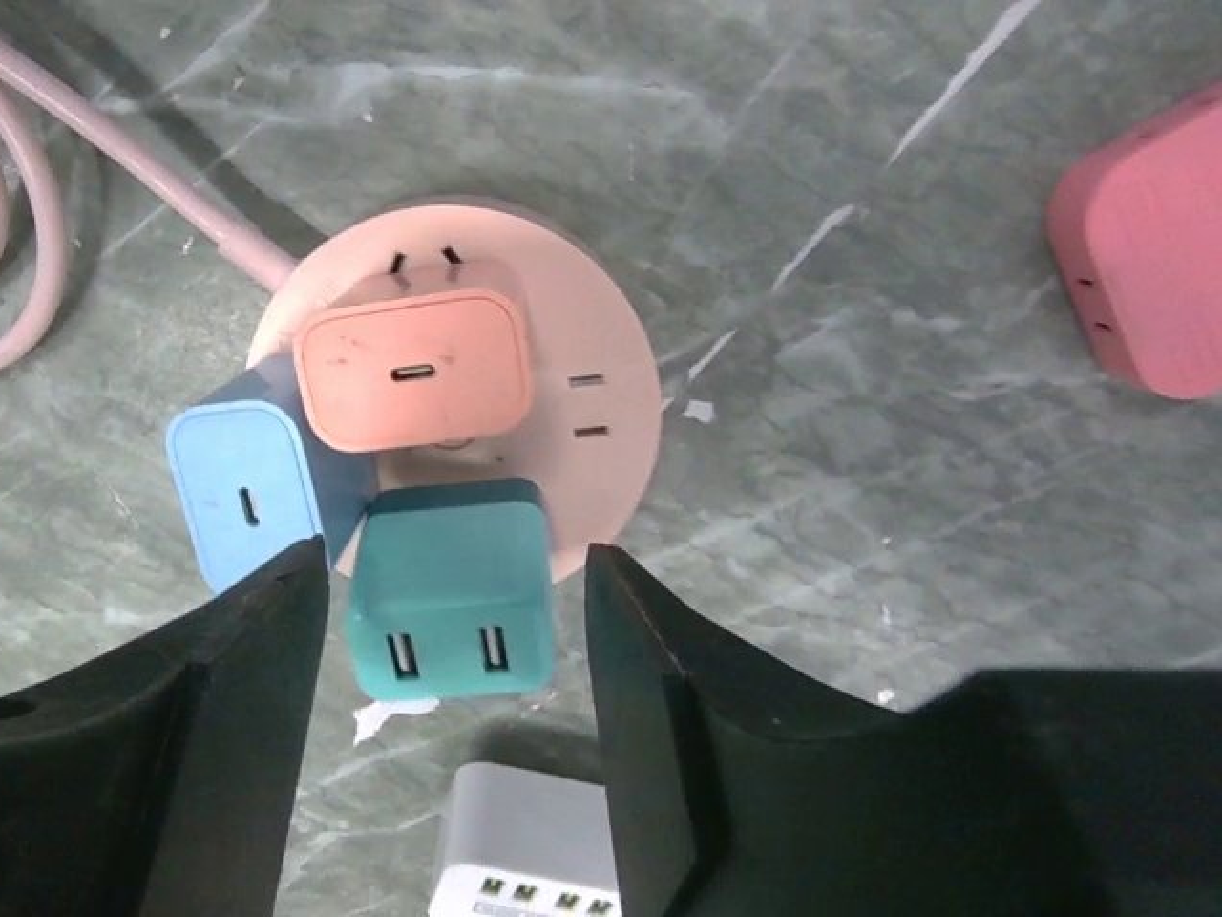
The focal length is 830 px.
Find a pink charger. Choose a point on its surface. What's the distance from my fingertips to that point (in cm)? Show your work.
Where the fingertips would meet: at (458, 559), depth ≈ 14.9 cm
Pink charger: at (1169, 201), depth ≈ 18.6 cm
Ahead = object depth − fingertip depth = 18.6 − 14.9 = 3.7 cm
Right of the fingertips ≈ 16.0 cm
Down from the fingertips ≈ -7.6 cm
Total distance = √(ahead² + right² + down²) = √(3.7² + 16.0² + (-7.6)²) = 18.1 cm
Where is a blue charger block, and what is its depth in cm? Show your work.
Pixel: (449, 610)
Edges: (350, 595), (550, 585)
Size in the image = √((550 − 350)² + (595 − 585)²) = 200 px
True size ≈ 3.9 cm
Depth = focal length × true size ÷ size in the image = 830 × 3.9 ÷ 200 = 16.2 cm
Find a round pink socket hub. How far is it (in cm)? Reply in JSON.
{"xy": [585, 440], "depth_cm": 19.9}
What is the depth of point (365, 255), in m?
0.186
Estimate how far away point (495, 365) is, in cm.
16.9
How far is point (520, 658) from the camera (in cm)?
16.2
